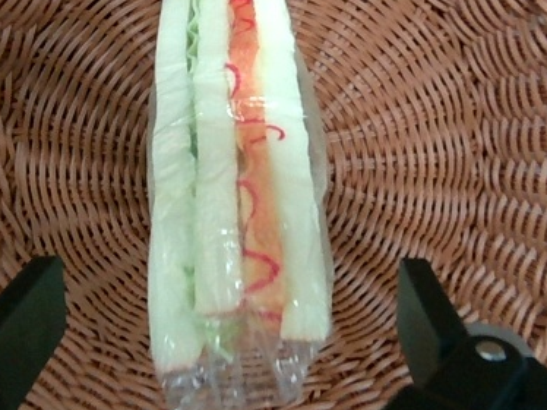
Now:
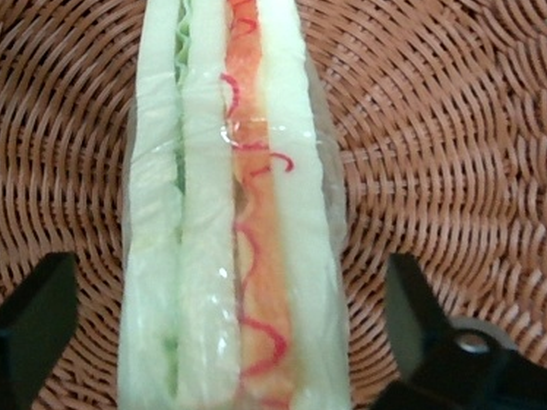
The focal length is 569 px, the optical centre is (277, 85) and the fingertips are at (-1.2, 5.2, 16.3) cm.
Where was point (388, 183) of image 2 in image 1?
[369, 160]
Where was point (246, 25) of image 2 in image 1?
[245, 23]
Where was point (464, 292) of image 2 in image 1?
[438, 256]
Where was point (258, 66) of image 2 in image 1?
[255, 56]
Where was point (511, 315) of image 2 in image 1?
[479, 275]
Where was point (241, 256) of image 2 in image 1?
[243, 206]
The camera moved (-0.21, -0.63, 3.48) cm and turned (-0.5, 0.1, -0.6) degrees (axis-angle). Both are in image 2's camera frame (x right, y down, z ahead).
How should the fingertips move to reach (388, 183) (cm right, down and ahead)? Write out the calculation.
Same point in image 1: (369, 160)
Lens distortion: small
Without the rotation = (369, 160) rotated by (0.5, -0.1, 0.6) degrees = (367, 156)
Parallax in y = 156 - 183 = -27 px
Pixels from centre = 156 - 85 = 71 px
Depth = (focal length · move down - pixels from centre · move ahead) / parallax = (569 · (-0.63) - 71 · 3.48) / (-27) = (-358.47 - 247.08) / (-27) = -605.55 / (-27) = 22.4 cm
Right of the camera = (x - centre x) · depth / focal length = (388 - 277) · 22.4 / 569 = 4.4 cm
Down from the camera = (y - centre y) · depth / focal length = (183 - 85) · 22.4 / 569 = 3.9 cm
From the fingertips = (right, down, depth) - fingertips = (4.4, 3.9, 22.4) - (-1.2, 5.2, 16.3) = (5.6, -1.3, 6.1) cm
Between the fingers? no
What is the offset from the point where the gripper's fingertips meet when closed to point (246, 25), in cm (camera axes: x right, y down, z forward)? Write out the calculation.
Same point in image 1: (245, 23)
Lens distortion: small
Without the rotation = (245, 23) rotated by (0.5, -0.1, 0.6) degrees = (245, 18)
Parallax in y = 18 - 25 = -7 px, too small to triangulate
Depth by eye ≈ 16.5 cm
Right of the camera = (x - centre x) · depth / focal length = (246 - 277) · 16.5 / 569 = -0.9 cm
Down from the camera = (y - centre y) · depth / focal length = (25 - 85) · 16.5 / 569 = -1.7 cm
From the fingertips = (right, down, depth) - fingertips = (-0.9, -1.7, 16.5) - (-1.2, 5.2, 16.3) = (0.3, -6.9, 0.2) cm
Between the fingers? no
